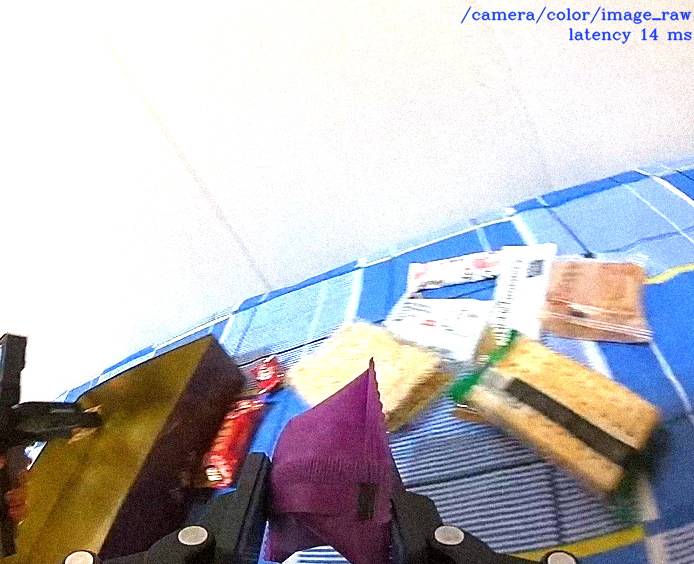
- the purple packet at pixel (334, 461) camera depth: 9.3 centimetres.
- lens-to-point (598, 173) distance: 37.3 centimetres.
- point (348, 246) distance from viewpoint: 47.2 centimetres.
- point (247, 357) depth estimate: 36.6 centimetres.
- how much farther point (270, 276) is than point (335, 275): 7.9 centimetres.
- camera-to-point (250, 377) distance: 32.8 centimetres.
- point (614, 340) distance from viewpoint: 17.2 centimetres.
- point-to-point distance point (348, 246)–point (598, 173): 33.1 centimetres.
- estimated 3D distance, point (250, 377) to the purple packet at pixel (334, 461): 25.2 centimetres.
